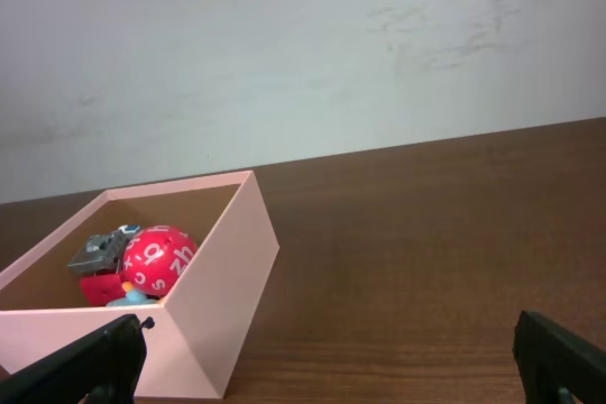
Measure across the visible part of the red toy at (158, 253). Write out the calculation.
Actual span: about 5.9 cm
Endpoints: (136, 286), (175, 228)
Span in pixels = sqrt((175 - 136)^2 + (286 - 228)^2) = 70 px
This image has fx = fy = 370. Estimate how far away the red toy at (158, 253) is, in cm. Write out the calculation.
Distance = focal length * actual span / span in pixels = 370 * 5.9 / 70 = 31.2 cm
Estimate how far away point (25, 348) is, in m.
0.278
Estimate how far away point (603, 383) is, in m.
0.065
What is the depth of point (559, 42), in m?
0.511
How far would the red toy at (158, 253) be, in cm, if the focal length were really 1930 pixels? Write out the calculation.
Distance = focal length * actual span / span in pixels = 1930 * 5.9 / 70 = 162.7 cm
